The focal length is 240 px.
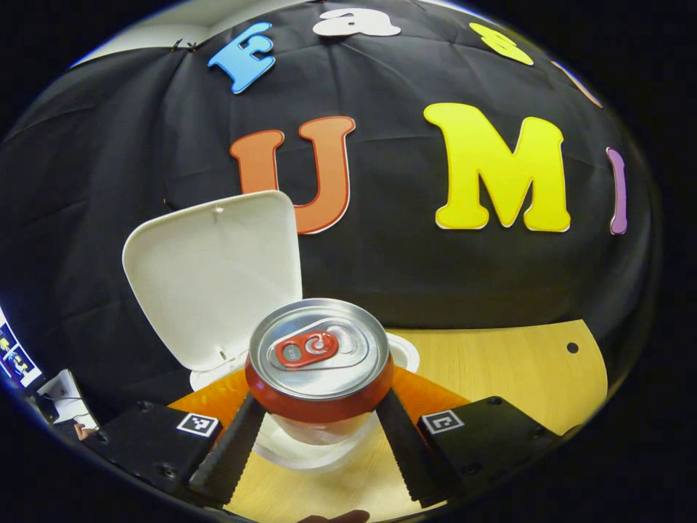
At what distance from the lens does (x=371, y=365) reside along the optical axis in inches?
3.50

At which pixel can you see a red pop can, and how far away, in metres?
(319, 363), 0.088 metres

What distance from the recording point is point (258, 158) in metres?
0.444

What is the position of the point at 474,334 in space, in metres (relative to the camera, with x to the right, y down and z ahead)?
(0.351, 0.221, 0.542)

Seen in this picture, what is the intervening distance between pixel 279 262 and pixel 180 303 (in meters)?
0.121

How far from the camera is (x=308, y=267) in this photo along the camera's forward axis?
20.29 inches

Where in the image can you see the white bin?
(326, 450)

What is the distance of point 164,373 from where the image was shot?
0.520 metres

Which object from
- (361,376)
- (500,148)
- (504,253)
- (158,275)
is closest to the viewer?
(361,376)

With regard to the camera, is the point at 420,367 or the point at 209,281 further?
the point at 420,367

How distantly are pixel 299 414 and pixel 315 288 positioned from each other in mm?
460

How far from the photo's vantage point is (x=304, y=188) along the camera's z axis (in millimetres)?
450

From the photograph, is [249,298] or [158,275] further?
[249,298]

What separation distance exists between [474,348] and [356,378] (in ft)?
1.845

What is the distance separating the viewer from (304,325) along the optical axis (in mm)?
100

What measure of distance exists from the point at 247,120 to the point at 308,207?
0.300m

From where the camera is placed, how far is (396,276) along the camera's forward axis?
1.585ft

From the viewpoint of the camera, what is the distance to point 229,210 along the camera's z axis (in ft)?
0.590

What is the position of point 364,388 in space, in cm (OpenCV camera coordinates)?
(0.8, 5.9, 8.2)

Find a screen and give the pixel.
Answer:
(6, 344)
